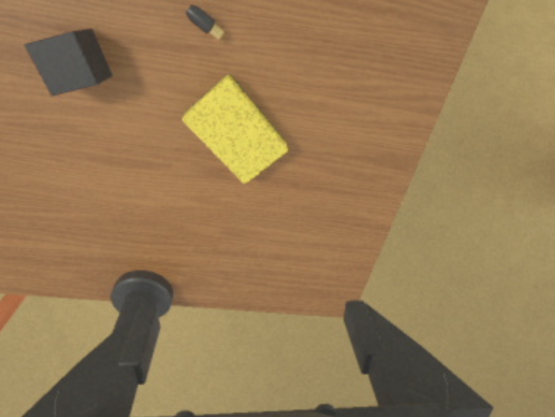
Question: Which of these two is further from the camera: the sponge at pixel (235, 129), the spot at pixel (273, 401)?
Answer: spot at pixel (273, 401)

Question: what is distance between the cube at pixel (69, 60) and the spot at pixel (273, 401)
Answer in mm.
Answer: 2567

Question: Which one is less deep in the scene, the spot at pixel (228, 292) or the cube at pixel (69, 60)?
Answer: cube at pixel (69, 60)

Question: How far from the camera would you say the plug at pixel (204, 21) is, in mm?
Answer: 315

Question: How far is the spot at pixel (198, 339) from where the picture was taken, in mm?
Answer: 1966

